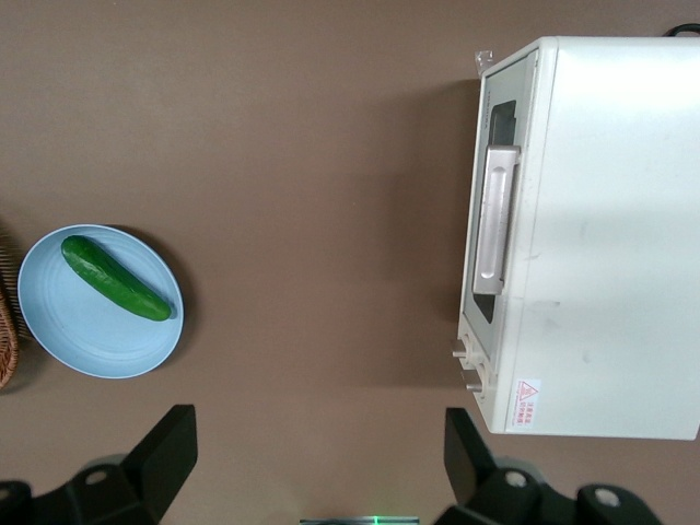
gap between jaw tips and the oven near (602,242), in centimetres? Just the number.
30.7
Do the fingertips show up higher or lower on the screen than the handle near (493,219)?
lower
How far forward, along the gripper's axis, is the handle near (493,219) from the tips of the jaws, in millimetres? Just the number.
225
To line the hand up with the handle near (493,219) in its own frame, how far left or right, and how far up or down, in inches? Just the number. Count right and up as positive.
(5.1, 2.5)
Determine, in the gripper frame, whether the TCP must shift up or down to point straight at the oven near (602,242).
up
